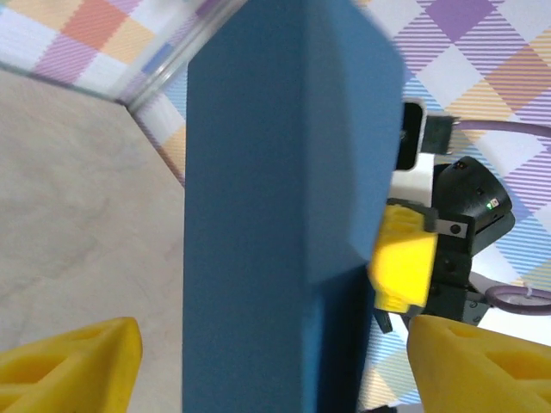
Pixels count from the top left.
Find the depth of the spot at pixel (528, 274). Tell me briefly. Answer: I'd say 63cm.
How far is the spot at pixel (417, 210) away from the spot at pixel (140, 213)? Tell me briefly. Answer: Best guess: 47cm.
Determine the distance from the spot at pixel (528, 274) to the spot at pixel (438, 376). Tell me briefly. Answer: About 71cm, straight-line.
distance the spot at pixel (502, 378) and the spot at pixel (178, 50)
Tell me briefly. Answer: Just about 86cm.
